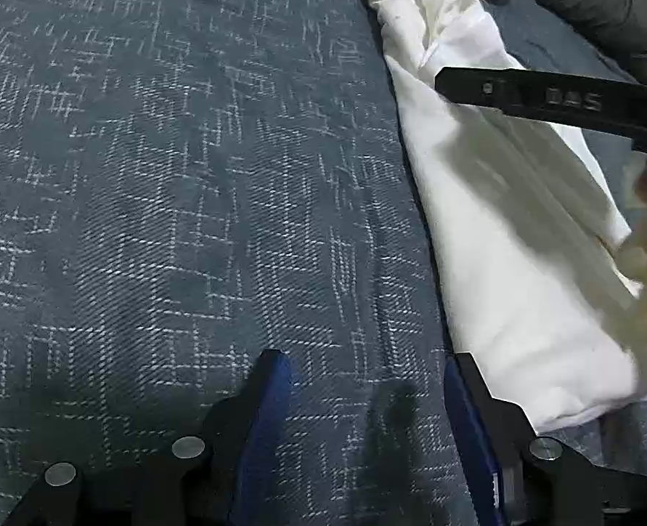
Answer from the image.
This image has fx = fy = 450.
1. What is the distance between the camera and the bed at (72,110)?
The camera sees the bed at (72,110) at a depth of 0.128 meters.
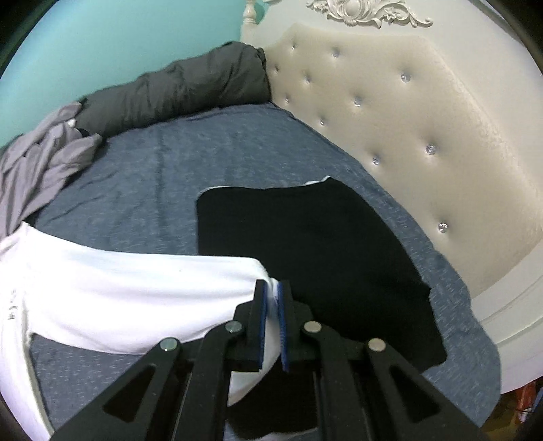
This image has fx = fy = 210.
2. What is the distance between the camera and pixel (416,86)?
The camera sees pixel (416,86) at a depth of 0.225 meters.
